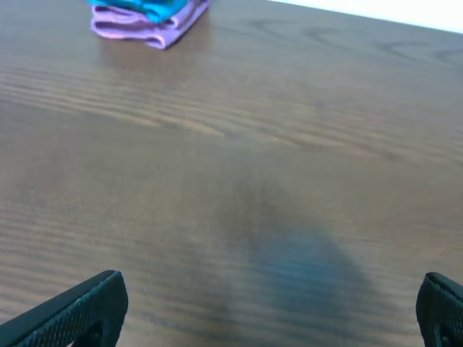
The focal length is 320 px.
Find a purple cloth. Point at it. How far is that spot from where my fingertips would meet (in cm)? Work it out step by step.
Where the fingertips would meet: pixel (266, 288), depth ≈ 9.5 cm
Purple cloth: pixel (117, 23), depth ≈ 38.7 cm
Ahead = object depth − fingertip depth = 38.7 − 9.5 = 29.2 cm
Right of the fingertips ≈ -18.6 cm
Down from the fingertips ≈ -22.2 cm
Total distance = √(ahead² + right² + down²) = √(29.2² + (-18.6)² + (-22.2)²) = 41.1 cm
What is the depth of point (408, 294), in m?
0.231
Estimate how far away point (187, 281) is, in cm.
21.6
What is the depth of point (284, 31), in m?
0.474
